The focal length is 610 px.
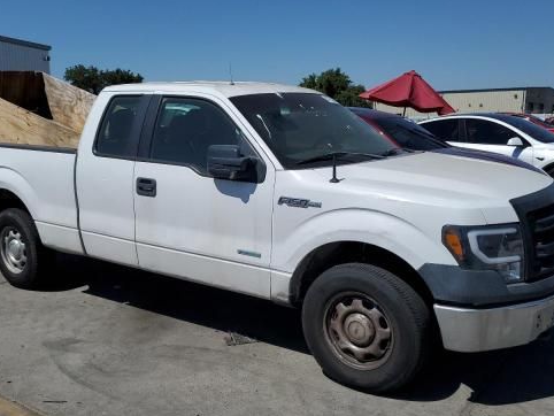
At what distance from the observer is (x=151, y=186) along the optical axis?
15.2 feet

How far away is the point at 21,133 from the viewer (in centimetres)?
658

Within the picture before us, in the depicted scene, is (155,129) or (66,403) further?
(155,129)

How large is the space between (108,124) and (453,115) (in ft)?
27.1

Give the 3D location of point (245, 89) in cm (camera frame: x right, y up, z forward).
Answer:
(-24, 91, 474)

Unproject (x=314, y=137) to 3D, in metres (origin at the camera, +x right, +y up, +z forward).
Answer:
(0.27, 0.52, 4.53)

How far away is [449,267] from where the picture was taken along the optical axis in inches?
133

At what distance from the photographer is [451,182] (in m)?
3.73

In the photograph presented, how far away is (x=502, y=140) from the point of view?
435 inches

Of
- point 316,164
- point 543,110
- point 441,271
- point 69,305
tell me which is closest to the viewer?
point 441,271

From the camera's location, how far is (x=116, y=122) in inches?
199

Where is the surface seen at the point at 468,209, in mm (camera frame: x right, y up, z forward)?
(1054, -11, 3388)

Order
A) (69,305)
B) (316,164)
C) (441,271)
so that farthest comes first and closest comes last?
(69,305), (316,164), (441,271)

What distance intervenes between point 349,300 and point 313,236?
463 millimetres

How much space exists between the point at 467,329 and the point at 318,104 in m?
2.36

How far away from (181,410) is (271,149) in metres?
1.78

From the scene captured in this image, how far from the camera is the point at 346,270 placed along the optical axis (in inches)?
147

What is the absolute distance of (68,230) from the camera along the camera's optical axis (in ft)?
17.4

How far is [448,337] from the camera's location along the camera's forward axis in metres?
3.46

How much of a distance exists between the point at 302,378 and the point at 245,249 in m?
0.95

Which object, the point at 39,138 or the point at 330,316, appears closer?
the point at 330,316

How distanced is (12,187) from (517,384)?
15.2 ft

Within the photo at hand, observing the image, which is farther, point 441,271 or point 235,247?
point 235,247
